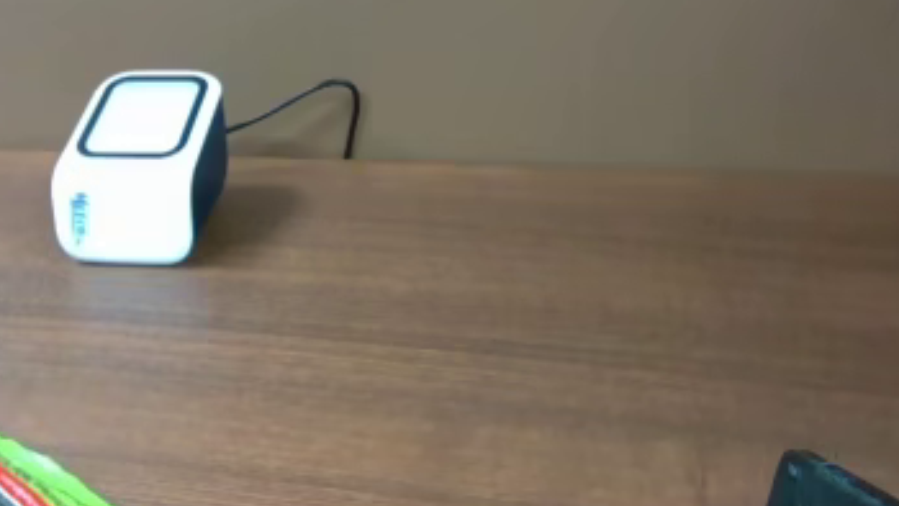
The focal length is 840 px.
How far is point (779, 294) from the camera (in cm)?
45.7
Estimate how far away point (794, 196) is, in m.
0.561
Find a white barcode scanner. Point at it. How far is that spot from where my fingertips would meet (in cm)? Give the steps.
Where the fingertips would meet: at (362, 488), depth ≈ 9.5 cm
White barcode scanner: at (142, 168), depth ≈ 49.7 cm
Ahead = object depth − fingertip depth = 49.7 − 9.5 = 40.2 cm
Right of the fingertips ≈ -13.2 cm
Down from the fingertips ≈ -4.3 cm
Distance = √(ahead² + right² + down²) = √(40.2² + (-13.2)² + (-4.3)²) = 42.5 cm
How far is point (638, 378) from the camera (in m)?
0.397
